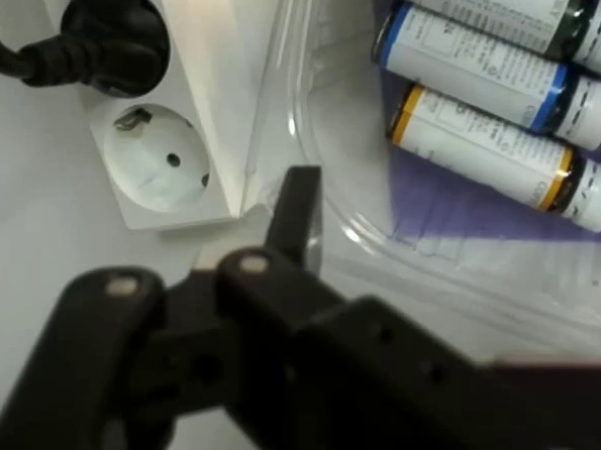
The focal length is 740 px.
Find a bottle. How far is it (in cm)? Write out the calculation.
Location: (517, 162)
Edge pixels: (494, 189), (519, 127)
Size in the image = sqrt((519 - 494)^2 + (189 - 127)^2) = 67 px
True size: about 2.2 cm
Distance from the camera = focal length * true size / size in the image = 740 * 2.2 / 67 = 24.3 cm
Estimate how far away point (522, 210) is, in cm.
26.8
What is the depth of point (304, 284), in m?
0.111
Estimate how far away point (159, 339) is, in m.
0.106
